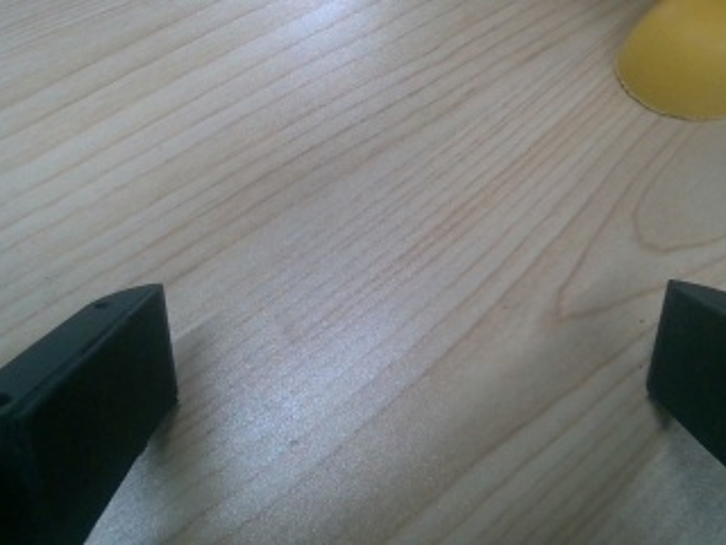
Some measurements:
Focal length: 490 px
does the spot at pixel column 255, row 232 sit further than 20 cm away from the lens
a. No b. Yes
a
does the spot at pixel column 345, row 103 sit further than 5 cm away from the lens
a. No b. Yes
b
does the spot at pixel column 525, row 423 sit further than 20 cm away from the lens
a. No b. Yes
a
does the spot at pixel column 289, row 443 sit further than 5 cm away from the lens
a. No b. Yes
b
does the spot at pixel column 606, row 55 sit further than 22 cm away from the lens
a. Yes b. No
b
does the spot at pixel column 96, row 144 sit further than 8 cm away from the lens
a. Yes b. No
a
